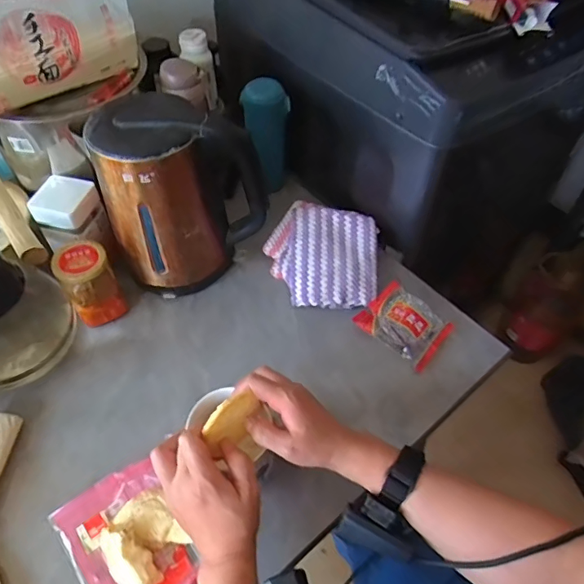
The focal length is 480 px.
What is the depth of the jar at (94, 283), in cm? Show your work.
Edge pixels: (70, 243), (104, 324)
True span: about 11.5 cm
Span in the image = sqrt((104 - 70)^2 + (324 - 243)^2) = 88 px
Distance from the camera = focal length * true span / span in the image = 480 * 11.5 / 88 = 62.7 cm
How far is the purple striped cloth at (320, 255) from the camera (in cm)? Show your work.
Edge pixels: (262, 249), (378, 249)
True span: about 16.9 cm
Span in the image = 378 - 262 = 116 px
Distance from the camera = focal length * true span / span in the image = 480 * 16.9 / 116 = 69.9 cm
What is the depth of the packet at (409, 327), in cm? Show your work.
Edge pixels: (369, 302), (436, 352)
True span: about 11.4 cm
Span in the image = sqrt((436 - 369)^2 + (352 - 302)^2) = 84 px
Distance from the camera = focal length * true span / span in the image = 480 * 11.4 / 84 = 65.1 cm
